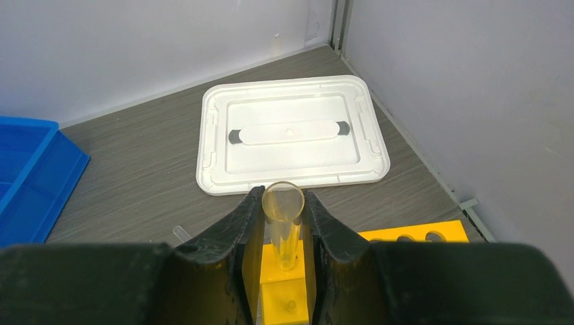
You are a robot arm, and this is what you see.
the spot at pixel (423, 228) range from camera: 31.5 cm
spatial distance the spot at pixel (170, 186) to the white lid @ (291, 158): 19.3 cm
the white lid @ (291, 158) vs the spot at pixel (191, 73) closest: the white lid @ (291, 158)
the spot at pixel (170, 186) camera distance: 45.0 cm
front-most of the spot at pixel (168, 240), the spot at pixel (373, 137): the spot at pixel (168, 240)
